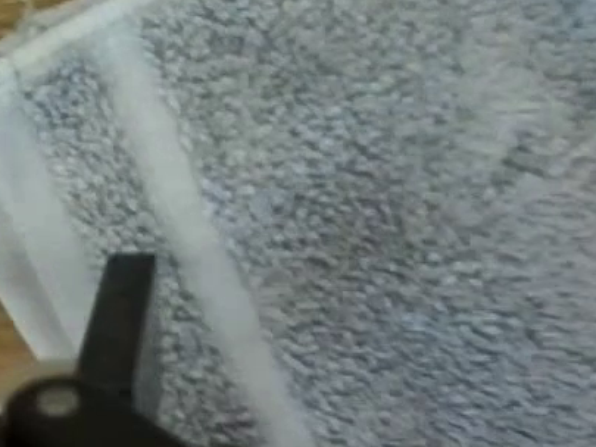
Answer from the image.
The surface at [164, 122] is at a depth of 23 centimetres.
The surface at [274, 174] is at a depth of 24 centimetres.
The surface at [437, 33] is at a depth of 23 centimetres.
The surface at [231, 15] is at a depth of 23 centimetres.
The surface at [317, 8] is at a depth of 23 centimetres.
